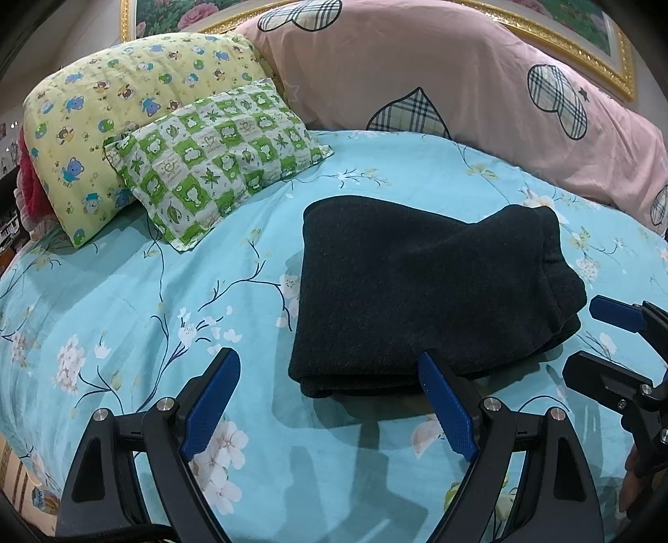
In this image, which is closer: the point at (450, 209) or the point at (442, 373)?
point at (442, 373)
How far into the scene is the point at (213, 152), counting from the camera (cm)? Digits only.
30.9
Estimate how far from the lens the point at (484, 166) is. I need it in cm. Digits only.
40.6
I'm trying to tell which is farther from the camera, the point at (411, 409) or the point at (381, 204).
point at (381, 204)
